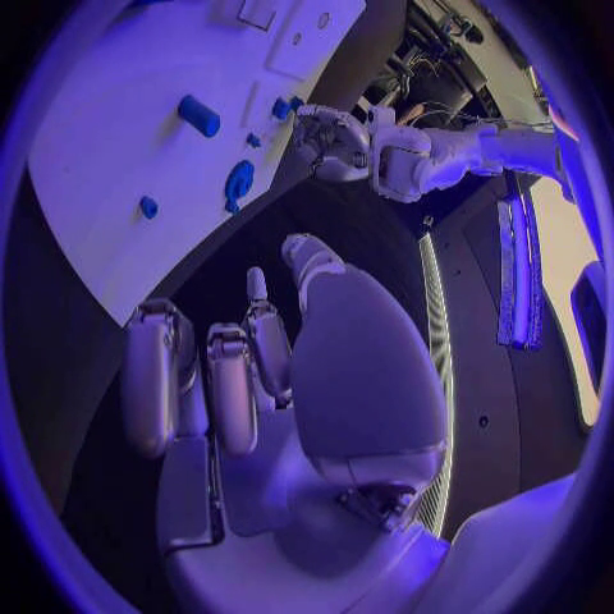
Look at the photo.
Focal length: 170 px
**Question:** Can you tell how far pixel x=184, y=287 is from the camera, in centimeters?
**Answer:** 31.1 centimeters.

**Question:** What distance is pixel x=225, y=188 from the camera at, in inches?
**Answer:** 9.4 inches.

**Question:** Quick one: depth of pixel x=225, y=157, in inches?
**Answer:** 7.5 inches.

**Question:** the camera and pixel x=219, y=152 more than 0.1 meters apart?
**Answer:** Yes.

